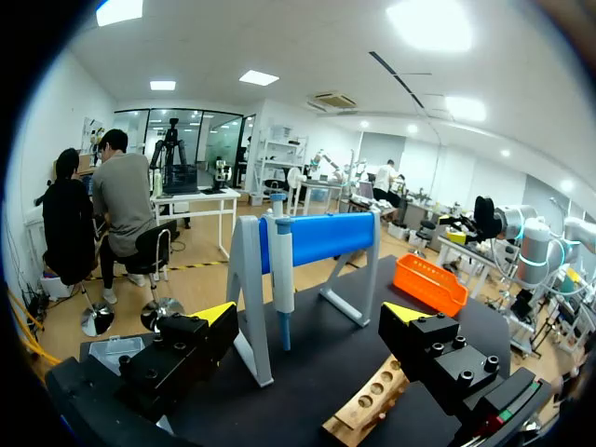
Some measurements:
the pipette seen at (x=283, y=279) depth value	23 cm
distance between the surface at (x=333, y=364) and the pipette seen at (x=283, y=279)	24 cm
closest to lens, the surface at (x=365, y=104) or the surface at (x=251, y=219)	The surface at (x=251, y=219)
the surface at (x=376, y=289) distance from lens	61 cm
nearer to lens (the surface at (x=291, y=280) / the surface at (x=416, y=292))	The surface at (x=291, y=280)
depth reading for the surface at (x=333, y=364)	33 cm
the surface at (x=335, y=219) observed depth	32 cm
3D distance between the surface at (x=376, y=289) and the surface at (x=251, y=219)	53 cm
